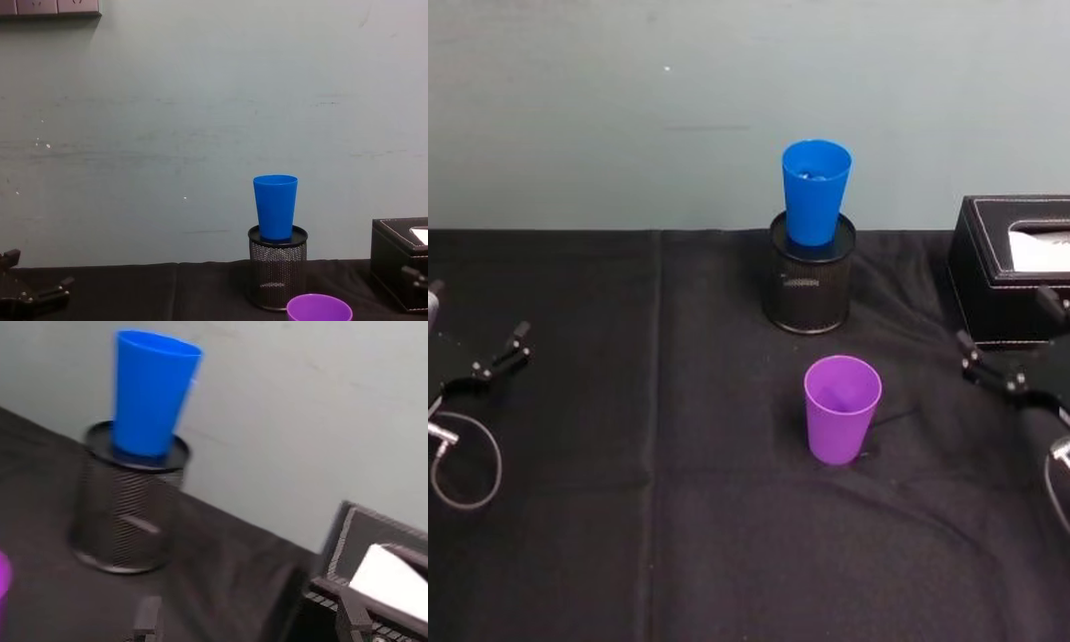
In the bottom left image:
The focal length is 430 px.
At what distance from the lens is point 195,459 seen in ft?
2.69

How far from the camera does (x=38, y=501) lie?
1.324 ft

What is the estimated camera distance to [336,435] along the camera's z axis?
702 millimetres

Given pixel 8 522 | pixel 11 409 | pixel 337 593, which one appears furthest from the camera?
pixel 11 409

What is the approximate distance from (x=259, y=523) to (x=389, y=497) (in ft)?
0.77

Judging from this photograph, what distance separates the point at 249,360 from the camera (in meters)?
0.71

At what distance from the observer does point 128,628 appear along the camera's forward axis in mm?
299

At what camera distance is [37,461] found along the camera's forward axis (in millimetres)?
464

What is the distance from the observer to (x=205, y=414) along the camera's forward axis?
780 millimetres

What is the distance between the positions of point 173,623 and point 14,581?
0.385 ft

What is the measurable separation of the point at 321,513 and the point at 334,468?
8.7cm

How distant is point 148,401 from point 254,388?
45.5 centimetres

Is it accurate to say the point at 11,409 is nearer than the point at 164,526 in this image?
No

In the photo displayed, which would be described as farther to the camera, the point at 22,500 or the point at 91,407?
the point at 91,407

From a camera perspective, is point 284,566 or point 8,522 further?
point 284,566

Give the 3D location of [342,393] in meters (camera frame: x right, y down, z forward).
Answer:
(0.204, -0.139, 0.676)

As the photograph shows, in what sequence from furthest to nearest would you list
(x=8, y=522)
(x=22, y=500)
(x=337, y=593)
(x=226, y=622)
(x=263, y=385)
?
(x=263, y=385) → (x=22, y=500) → (x=8, y=522) → (x=226, y=622) → (x=337, y=593)

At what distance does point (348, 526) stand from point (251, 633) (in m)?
0.11

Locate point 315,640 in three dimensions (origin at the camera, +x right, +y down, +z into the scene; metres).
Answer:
(0.058, 0.092, 0.250)

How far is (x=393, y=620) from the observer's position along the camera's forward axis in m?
0.23

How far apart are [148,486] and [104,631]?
0.10 metres

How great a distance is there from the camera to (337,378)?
67.1 cm

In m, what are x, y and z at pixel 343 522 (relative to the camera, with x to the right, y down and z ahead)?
(0.095, 0.029, 0.315)
